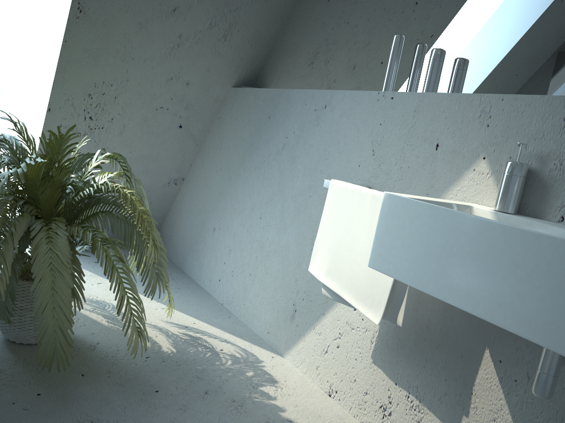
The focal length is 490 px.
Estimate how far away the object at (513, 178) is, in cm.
135.2
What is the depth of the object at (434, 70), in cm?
172.9
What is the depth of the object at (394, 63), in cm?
189.7
